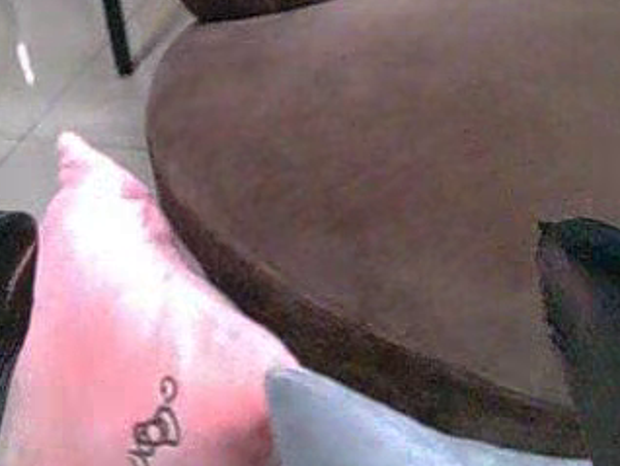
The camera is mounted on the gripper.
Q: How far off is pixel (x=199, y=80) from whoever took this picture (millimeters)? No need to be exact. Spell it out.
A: five hundred seventy-four millimetres
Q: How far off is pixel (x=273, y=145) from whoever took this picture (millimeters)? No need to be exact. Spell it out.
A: four hundred ninety-four millimetres
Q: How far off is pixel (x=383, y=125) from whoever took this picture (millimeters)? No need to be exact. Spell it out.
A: four hundred seventy-eight millimetres
